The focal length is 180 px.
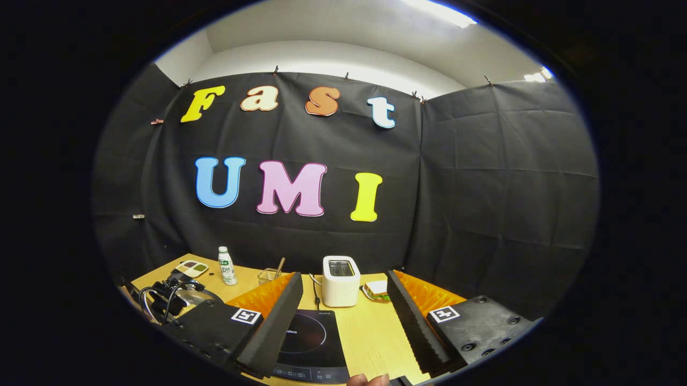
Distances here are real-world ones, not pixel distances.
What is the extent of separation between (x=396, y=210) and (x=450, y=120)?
0.802m

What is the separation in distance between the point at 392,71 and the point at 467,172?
4.083 ft

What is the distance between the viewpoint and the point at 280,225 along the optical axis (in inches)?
35.11

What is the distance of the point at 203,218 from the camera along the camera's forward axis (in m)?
0.754

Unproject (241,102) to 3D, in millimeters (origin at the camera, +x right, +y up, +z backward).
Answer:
(-658, 685, -796)

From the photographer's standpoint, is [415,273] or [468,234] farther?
[415,273]

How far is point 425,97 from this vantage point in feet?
3.849

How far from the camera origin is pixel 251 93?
2.662ft

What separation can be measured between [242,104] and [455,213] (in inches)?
58.82

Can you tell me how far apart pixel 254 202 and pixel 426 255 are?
1.083 meters

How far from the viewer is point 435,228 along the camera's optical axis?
0.931 meters

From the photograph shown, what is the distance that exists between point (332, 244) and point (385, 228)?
1.115ft

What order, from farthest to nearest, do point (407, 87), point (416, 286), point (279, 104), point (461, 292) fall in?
point (407, 87)
point (279, 104)
point (461, 292)
point (416, 286)

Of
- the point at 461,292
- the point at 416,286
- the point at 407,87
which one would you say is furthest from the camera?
the point at 407,87

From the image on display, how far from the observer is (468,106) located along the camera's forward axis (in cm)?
76.0

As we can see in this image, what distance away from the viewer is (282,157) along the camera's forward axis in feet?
2.927

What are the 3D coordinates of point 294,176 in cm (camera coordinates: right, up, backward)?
(-27.4, 13.1, -91.1)

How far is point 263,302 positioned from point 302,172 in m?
0.886

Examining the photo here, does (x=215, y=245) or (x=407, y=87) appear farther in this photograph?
(x=407, y=87)

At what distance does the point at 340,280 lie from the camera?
19.42 inches

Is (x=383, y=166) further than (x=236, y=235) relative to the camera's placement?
Yes

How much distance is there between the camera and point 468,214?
2.494ft

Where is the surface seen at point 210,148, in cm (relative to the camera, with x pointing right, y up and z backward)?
(-79.3, 32.7, -74.7)
